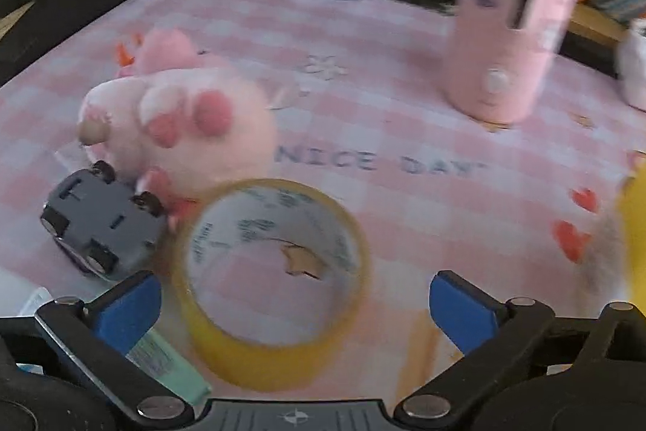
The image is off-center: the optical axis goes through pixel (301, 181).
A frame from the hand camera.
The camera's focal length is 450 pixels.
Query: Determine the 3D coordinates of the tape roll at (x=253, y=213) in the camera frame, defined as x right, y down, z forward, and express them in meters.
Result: -0.019, 0.022, 0.224
